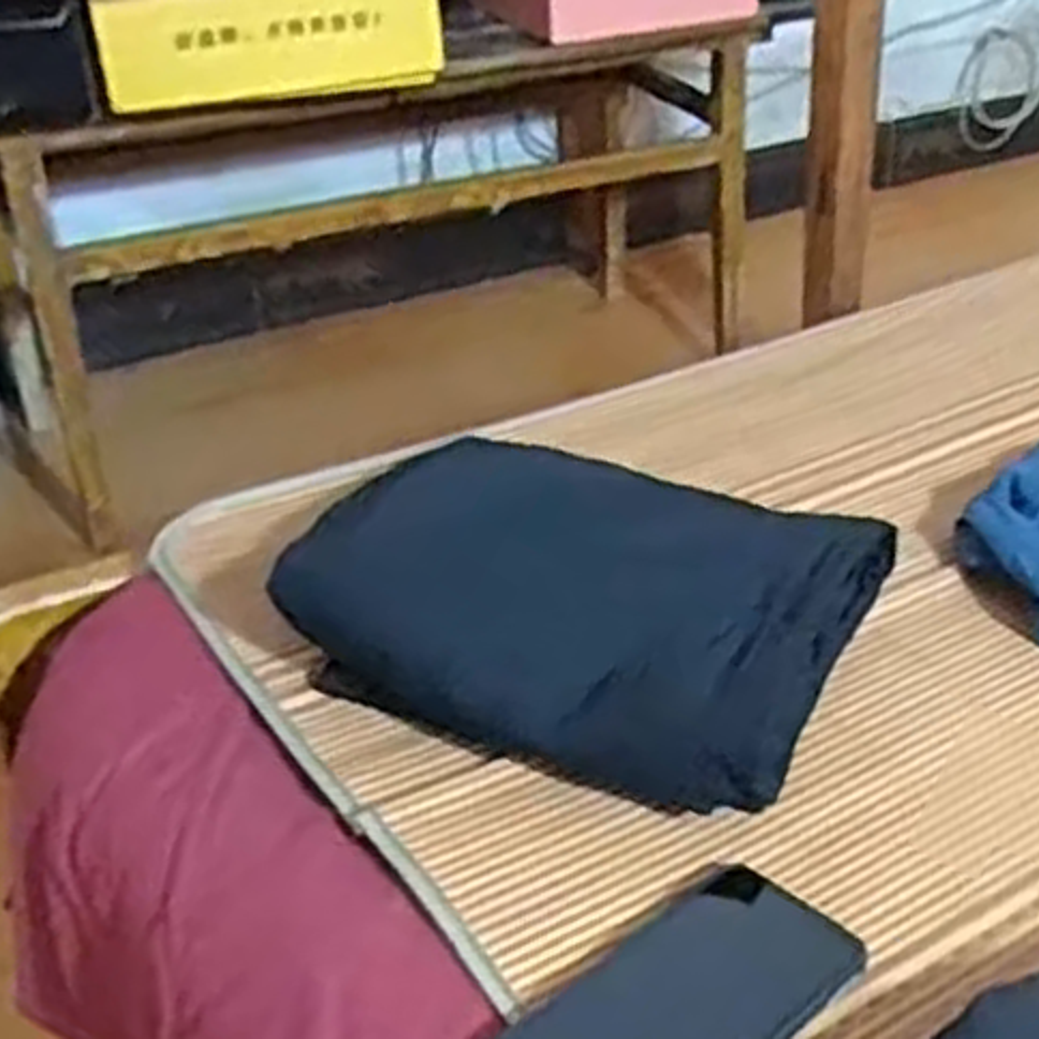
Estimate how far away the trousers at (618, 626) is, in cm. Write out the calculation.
Edge pixels: (278, 555), (829, 677)
True size ~ 29.6 cm
Size in pixels = sqrt((829 - 278)**2 + (677 - 555)**2) = 564 px
Focal length ~ 1460 px
Distance from the camera = focal length * true size / size in pixels = 1460 * 29.6 / 564 = 76.6 cm
